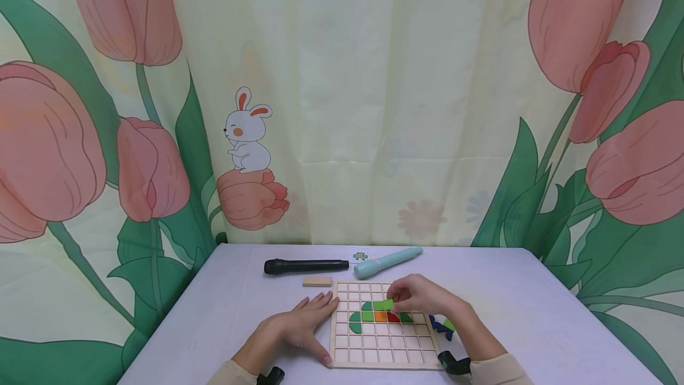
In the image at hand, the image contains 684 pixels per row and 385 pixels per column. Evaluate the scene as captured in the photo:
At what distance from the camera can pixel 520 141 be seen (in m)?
0.645

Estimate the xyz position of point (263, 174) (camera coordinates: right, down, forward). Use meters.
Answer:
(-0.221, -0.060, 0.731)

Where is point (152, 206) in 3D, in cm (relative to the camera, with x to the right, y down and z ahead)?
(-45.2, 3.7, 60.7)

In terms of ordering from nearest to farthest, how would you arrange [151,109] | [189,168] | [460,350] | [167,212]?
[460,350]
[151,109]
[167,212]
[189,168]

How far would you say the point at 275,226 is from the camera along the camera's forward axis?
2.716 feet

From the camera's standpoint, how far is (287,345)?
1.653ft

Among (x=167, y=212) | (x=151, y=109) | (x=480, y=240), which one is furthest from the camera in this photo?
(x=480, y=240)

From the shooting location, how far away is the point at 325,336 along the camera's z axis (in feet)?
1.760

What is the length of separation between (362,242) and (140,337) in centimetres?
60.8

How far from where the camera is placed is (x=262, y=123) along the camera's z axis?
0.656 m

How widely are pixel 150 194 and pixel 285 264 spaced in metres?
0.386

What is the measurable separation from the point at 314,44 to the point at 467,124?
0.424 metres

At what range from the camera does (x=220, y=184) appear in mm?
718

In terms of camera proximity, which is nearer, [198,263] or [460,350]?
[460,350]

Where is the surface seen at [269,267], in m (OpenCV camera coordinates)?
(-0.193, 0.231, 0.694)

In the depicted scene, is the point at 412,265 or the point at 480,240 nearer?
the point at 412,265

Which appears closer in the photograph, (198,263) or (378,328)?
(378,328)

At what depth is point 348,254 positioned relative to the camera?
776 millimetres

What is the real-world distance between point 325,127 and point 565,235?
2.385 feet

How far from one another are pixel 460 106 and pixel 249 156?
563 mm

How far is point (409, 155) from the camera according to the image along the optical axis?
2.225 feet

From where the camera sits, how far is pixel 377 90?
588mm

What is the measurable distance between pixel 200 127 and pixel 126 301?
480mm
